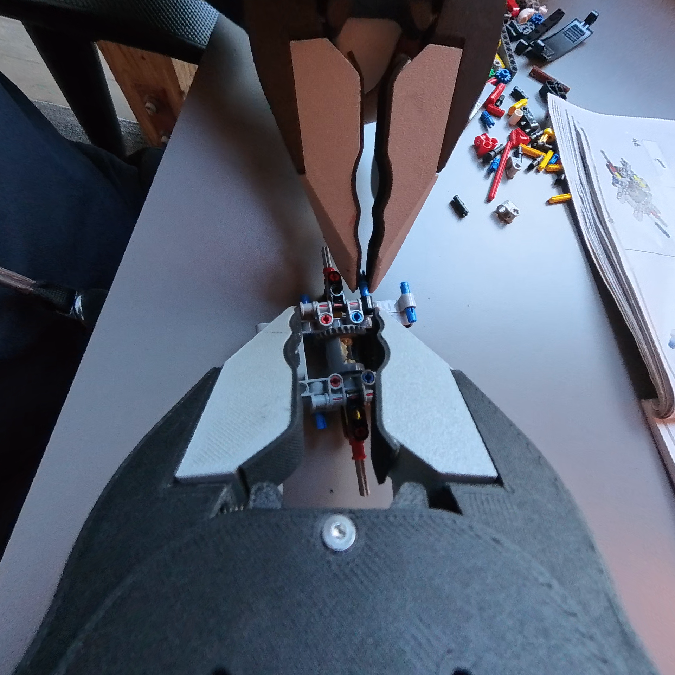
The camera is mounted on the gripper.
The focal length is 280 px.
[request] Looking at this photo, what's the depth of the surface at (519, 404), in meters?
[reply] I'd estimate 0.174 m.
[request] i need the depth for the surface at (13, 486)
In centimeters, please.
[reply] Maybe 20.1 cm.
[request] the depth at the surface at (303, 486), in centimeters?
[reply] Somewhere near 14.4 cm.
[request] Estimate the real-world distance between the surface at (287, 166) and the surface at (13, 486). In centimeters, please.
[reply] That's roughly 29.8 cm.
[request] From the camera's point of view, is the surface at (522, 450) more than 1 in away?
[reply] Yes
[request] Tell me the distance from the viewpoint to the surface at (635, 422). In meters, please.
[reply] 0.182 m.
